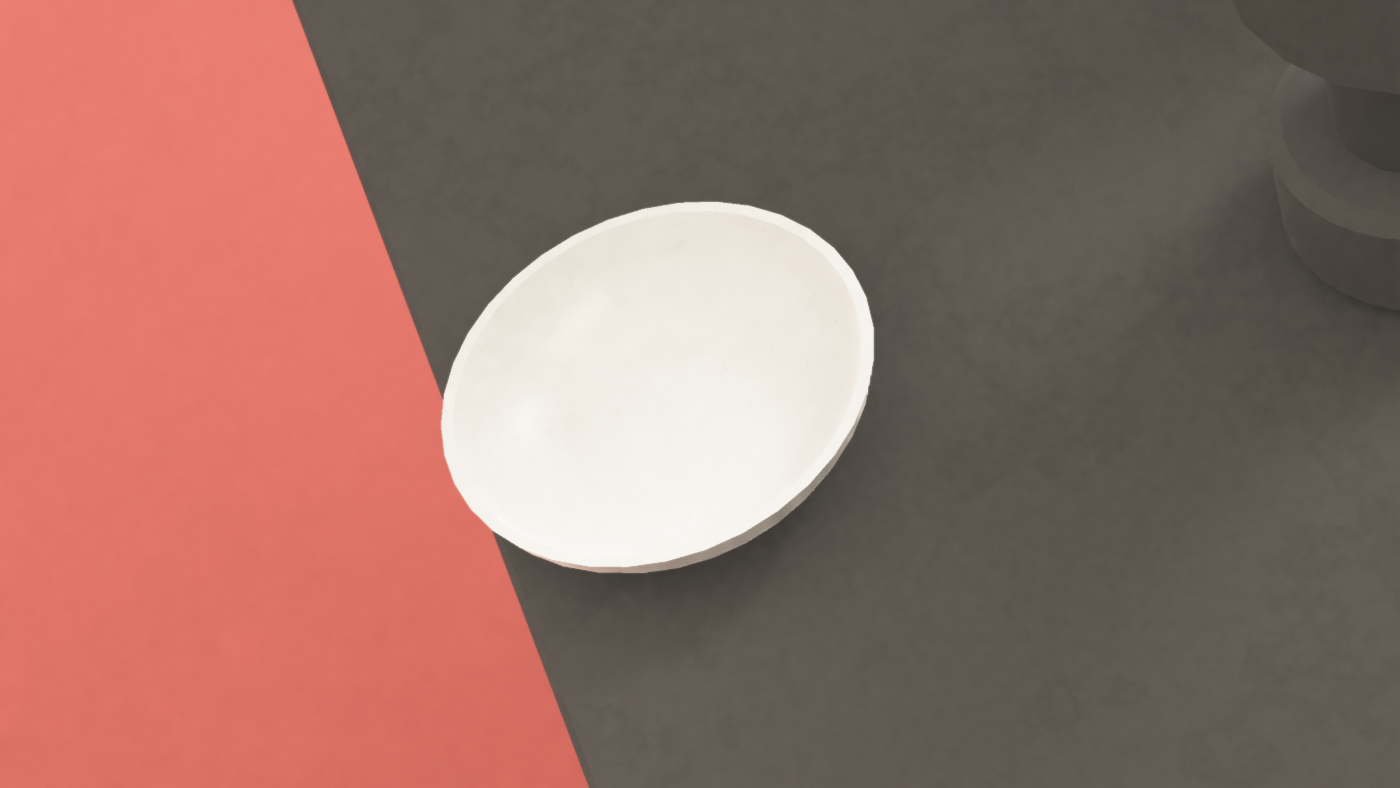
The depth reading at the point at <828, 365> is 73.9 centimetres.
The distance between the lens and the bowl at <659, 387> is 75.7 centimetres.
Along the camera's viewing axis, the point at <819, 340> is 74.4 centimetres out.
